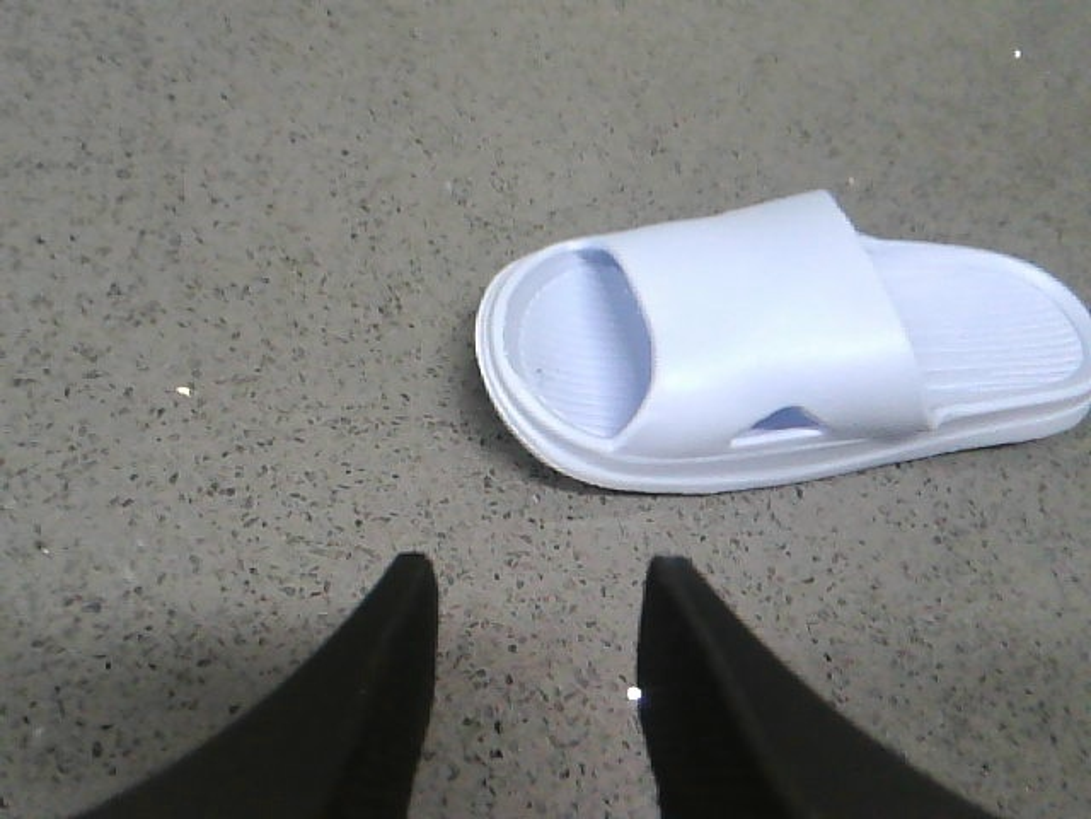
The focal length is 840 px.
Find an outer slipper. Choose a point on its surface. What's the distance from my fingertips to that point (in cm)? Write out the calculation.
Where the fingertips would meet: pixel (543, 614), depth ≈ 11.6 cm
Outer slipper: pixel (762, 345), depth ≈ 24.7 cm
Forward = object depth - fingertip depth = 24.7 - 11.6 = 13.1 cm
Right of the fingertips ≈ 6.4 cm
Down from the fingertips ≈ -4.2 cm
Straight-line distance = sqrt(forward^2 + right^2 + down^2) = sqrt(13.1^2 + 6.4^2 + (-4.2)^2) = 15.2 cm
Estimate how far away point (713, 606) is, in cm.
9.9
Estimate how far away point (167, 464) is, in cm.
23.8
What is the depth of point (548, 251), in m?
0.28
